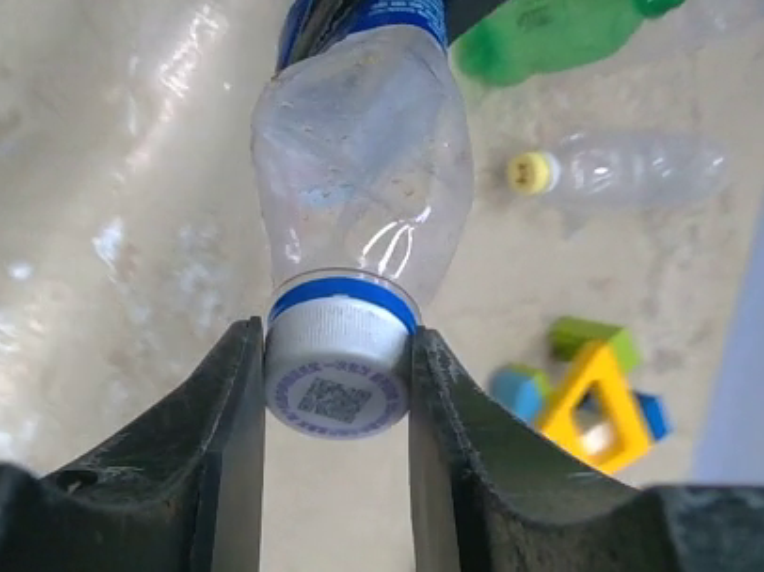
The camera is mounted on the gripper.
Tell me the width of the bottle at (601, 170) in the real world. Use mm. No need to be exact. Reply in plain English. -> Edge to edge, the bottle at (601, 170) spans 58mm.
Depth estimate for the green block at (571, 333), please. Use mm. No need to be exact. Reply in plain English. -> The camera depth at the green block at (571, 333) is 559mm.
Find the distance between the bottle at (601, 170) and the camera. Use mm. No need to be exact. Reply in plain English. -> The depth of the bottle at (601, 170) is 530mm.
